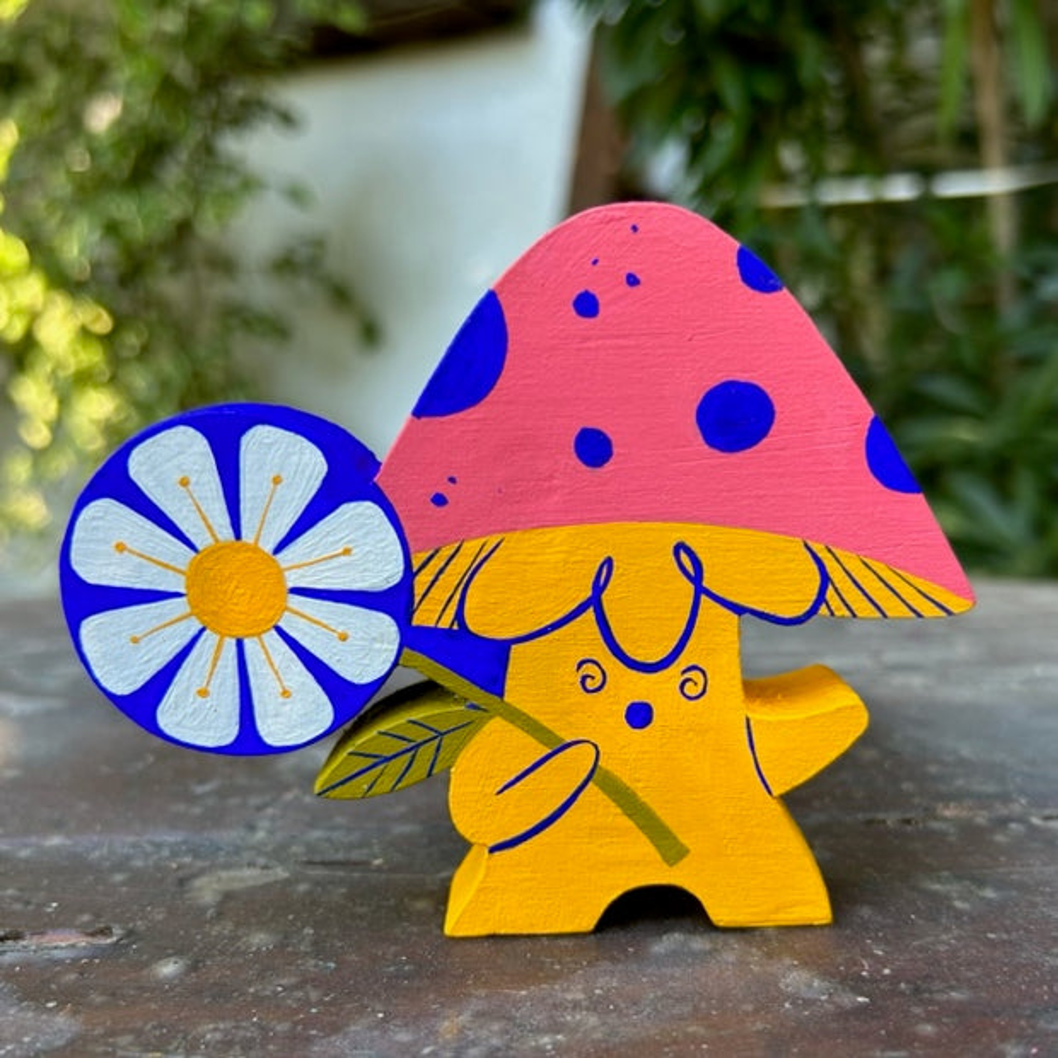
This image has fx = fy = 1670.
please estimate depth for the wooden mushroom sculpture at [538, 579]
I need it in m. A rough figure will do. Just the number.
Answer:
0.29
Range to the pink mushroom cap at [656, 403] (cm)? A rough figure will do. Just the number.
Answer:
28
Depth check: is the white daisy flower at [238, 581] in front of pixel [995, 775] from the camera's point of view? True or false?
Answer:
True.
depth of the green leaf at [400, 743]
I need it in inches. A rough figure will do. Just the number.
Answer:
11
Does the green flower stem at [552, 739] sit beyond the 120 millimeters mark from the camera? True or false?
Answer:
True.
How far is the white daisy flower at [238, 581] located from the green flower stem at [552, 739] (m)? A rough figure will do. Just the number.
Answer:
0.06
